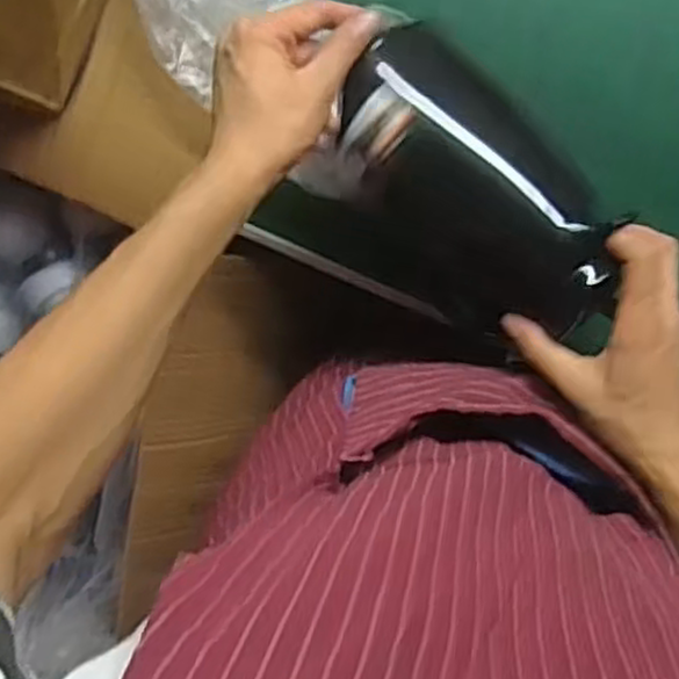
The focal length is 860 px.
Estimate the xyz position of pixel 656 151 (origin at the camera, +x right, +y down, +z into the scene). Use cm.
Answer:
(24.5, -14.6, 63.8)

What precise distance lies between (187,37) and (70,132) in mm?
128

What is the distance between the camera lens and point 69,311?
43.1 centimetres

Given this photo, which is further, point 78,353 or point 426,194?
point 426,194

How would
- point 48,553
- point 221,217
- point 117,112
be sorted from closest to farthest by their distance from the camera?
point 48,553, point 221,217, point 117,112

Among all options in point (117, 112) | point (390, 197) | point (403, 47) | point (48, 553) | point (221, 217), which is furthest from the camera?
point (117, 112)

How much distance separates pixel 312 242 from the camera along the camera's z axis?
63.8cm

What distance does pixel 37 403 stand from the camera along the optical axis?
1.344ft

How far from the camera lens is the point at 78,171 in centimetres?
68.3

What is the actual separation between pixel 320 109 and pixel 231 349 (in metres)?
0.278

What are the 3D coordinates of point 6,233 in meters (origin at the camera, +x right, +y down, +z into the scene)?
(-0.272, -0.089, 0.744)

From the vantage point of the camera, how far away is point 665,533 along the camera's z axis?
1.547 feet

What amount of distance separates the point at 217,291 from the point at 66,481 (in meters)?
0.301

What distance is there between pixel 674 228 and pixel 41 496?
491 mm

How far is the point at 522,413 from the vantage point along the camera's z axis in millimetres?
505

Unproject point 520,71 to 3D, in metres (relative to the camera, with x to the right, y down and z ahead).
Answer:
(0.135, -0.201, 0.624)

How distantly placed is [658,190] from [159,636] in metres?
0.518

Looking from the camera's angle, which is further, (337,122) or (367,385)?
(367,385)

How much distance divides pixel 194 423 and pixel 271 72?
344 millimetres

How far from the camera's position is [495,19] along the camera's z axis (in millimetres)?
613

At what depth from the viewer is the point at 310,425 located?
57.0 centimetres

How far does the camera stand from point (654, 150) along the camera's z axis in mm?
638

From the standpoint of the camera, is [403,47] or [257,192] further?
[403,47]
